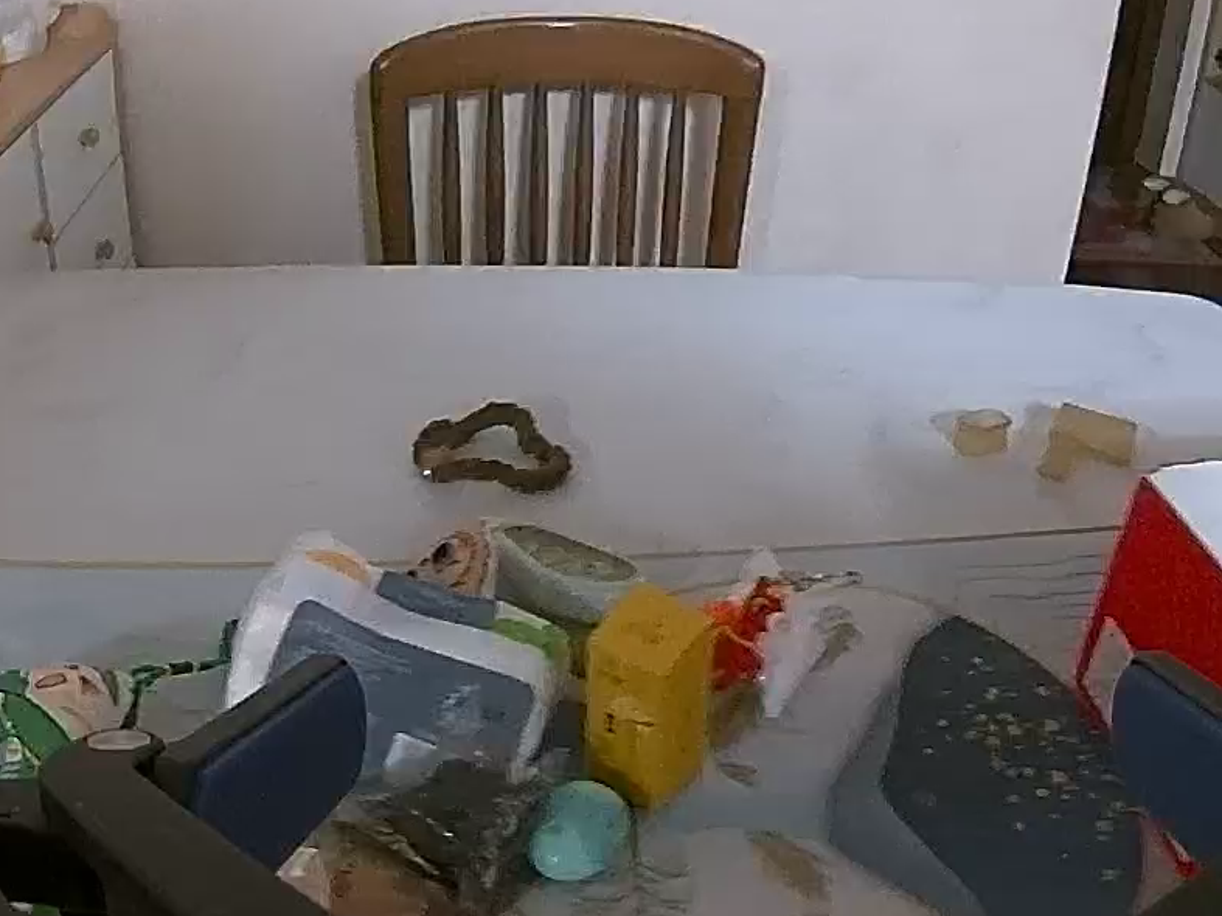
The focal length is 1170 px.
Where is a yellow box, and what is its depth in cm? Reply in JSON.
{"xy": [654, 645], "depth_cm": 38.2}
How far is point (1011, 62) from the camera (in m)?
1.501
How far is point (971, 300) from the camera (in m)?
0.807
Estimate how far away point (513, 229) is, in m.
1.425
